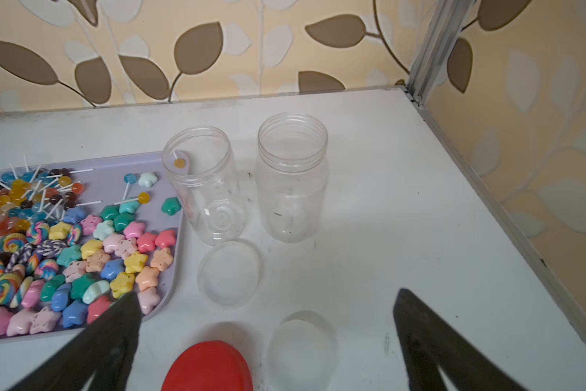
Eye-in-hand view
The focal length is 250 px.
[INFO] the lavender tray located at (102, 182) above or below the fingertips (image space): Above.
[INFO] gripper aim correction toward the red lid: Left: 4.1 cm / down: 13.1 cm.
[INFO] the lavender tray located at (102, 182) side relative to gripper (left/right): Left.
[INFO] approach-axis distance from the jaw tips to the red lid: 4.5 cm.
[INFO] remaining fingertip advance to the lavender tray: 25.9 cm.
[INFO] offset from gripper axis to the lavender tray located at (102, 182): Left: 24.3 cm / down: 9.9 cm.
